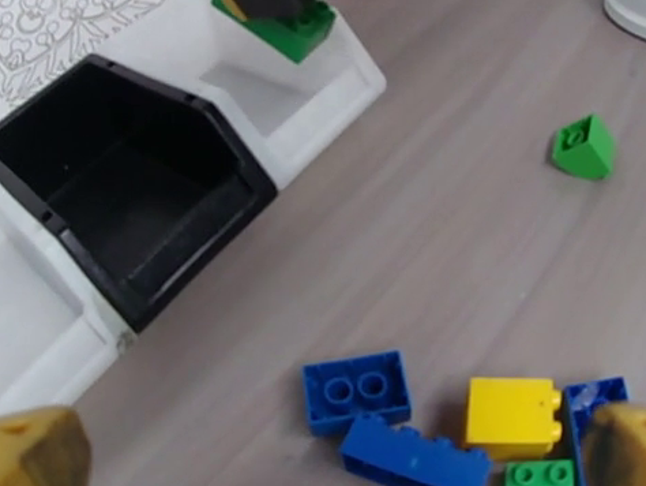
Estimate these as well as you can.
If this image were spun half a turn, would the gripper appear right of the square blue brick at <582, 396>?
yes
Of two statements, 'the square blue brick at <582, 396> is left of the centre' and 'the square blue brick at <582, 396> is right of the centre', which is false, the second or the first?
the first
